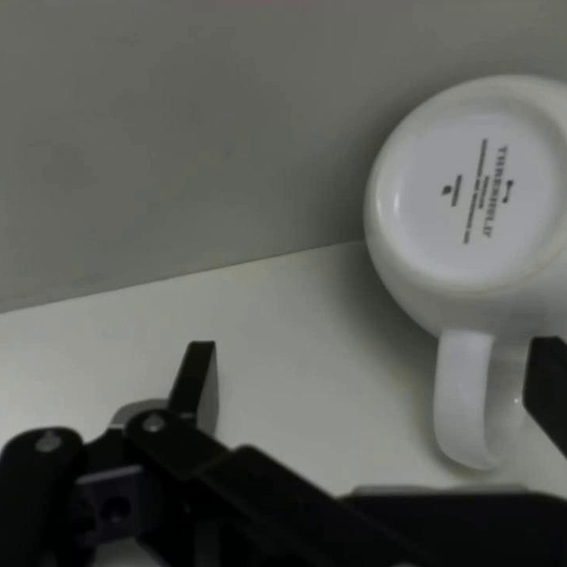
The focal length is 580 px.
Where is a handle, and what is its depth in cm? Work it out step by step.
Position in the image: (479, 412)
Endpoints: (475, 467), (484, 332)
Size in pixels = sqrt((484 - 475)^2 + (467 - 332)^2) = 135 px
Actual size ≈ 4.5 cm
Distance from the camera = focal length * actual size / size in pixels = 580 * 4.5 / 135 = 19.3 cm
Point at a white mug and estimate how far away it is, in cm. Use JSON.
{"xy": [521, 205], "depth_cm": 16.6}
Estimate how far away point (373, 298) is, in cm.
23.2
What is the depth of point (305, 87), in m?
0.145
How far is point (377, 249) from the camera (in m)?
0.193
